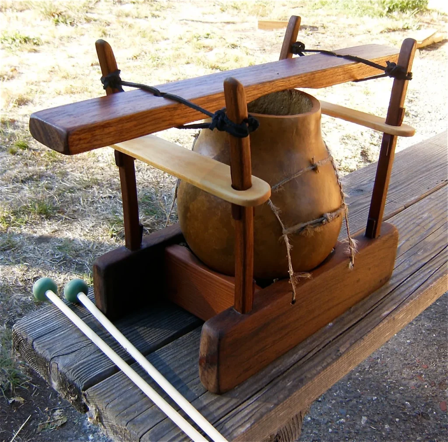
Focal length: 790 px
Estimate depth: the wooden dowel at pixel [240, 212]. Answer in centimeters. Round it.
65 cm

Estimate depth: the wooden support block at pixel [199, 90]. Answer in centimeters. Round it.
65 cm

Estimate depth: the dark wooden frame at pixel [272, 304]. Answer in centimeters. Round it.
72 cm

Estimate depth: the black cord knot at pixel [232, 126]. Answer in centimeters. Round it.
61 cm

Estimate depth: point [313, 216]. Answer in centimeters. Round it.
74 cm

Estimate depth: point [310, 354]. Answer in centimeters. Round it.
77 cm

